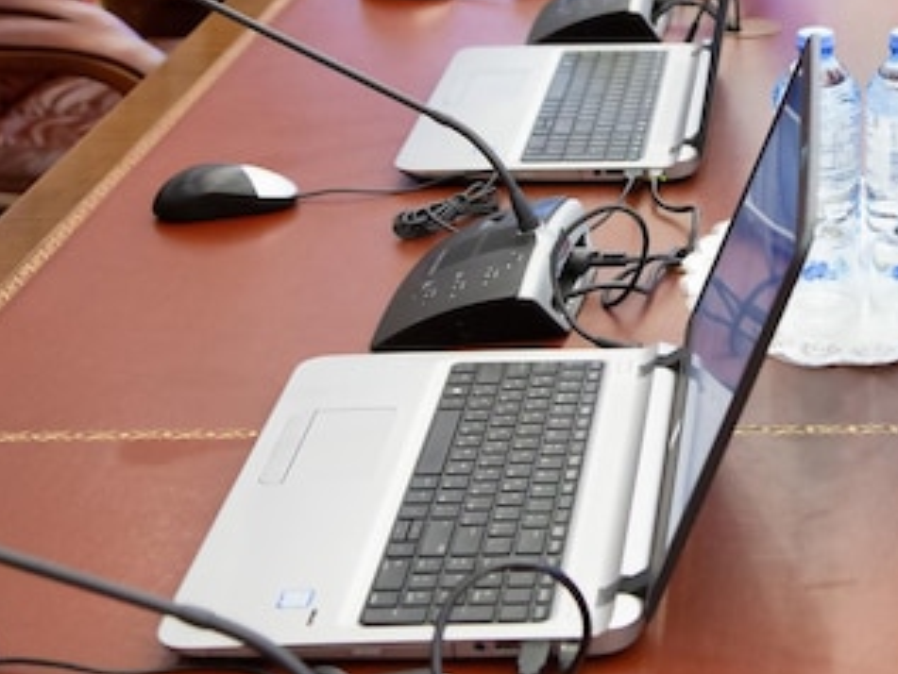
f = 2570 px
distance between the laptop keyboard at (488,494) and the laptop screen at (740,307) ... 0.20 m
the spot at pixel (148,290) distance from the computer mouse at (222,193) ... 0.12 m
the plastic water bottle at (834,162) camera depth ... 1.90 m
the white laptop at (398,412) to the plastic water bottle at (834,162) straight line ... 0.41 m
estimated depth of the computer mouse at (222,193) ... 1.93 m
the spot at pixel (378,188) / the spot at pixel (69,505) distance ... 0.43 m
